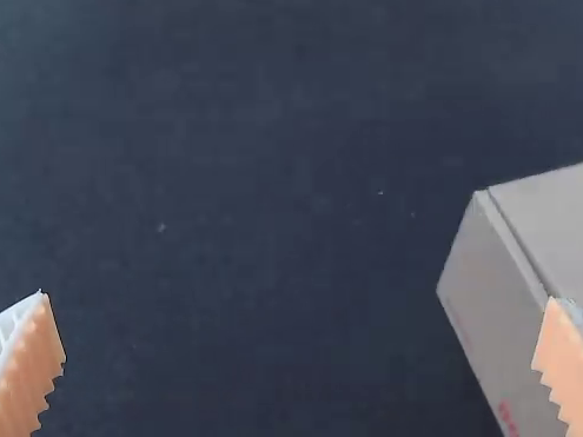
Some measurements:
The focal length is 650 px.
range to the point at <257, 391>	30.7 cm.
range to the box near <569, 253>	25.4 cm.
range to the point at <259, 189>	38.1 cm.
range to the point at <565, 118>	43.5 cm.
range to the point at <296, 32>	47.1 cm.
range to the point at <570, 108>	44.2 cm.
